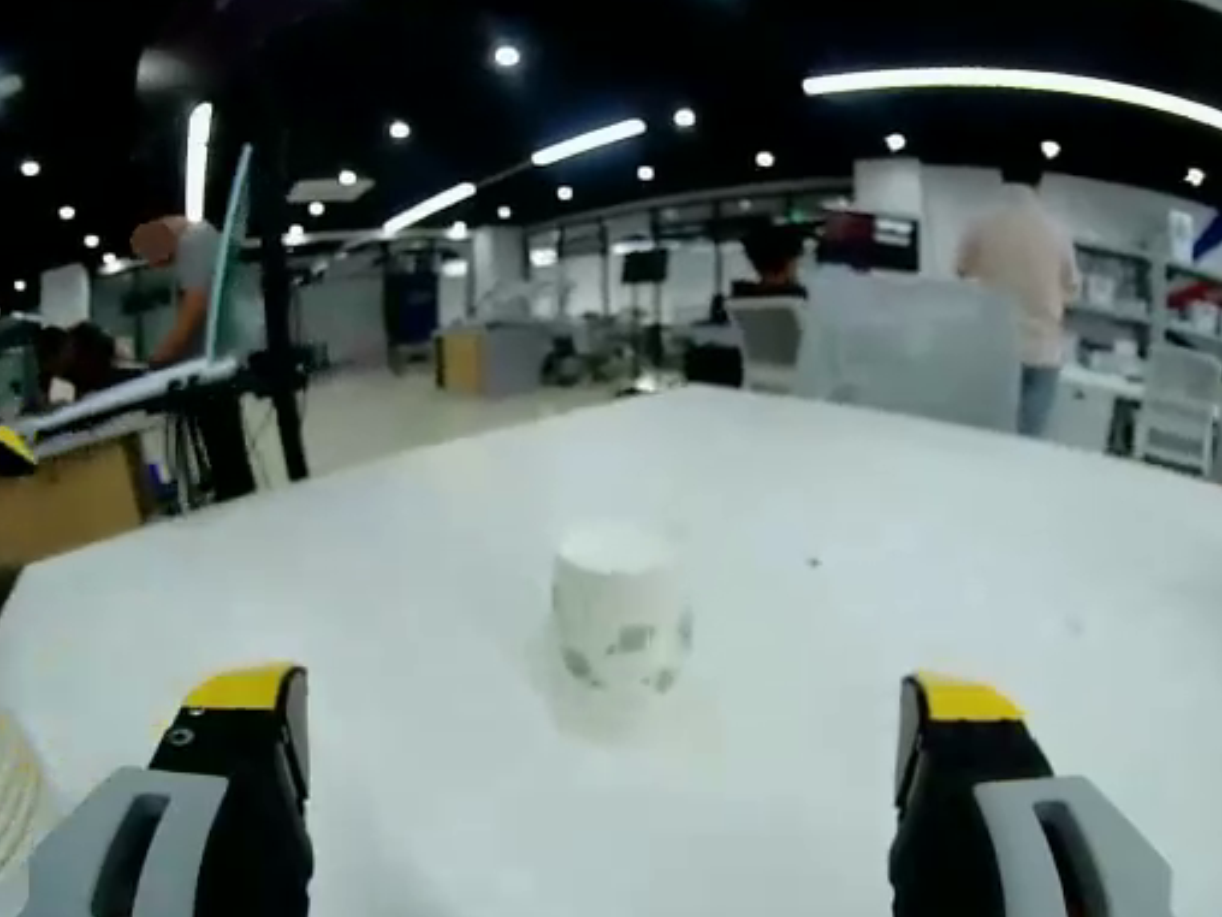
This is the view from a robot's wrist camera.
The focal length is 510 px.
10 cm wide hole, the cup at (617, 595) pass or not
Yes or no? Yes
What depth does the camera see the cup at (617, 595) at? I need it in cm. Round it. Just the number. 18
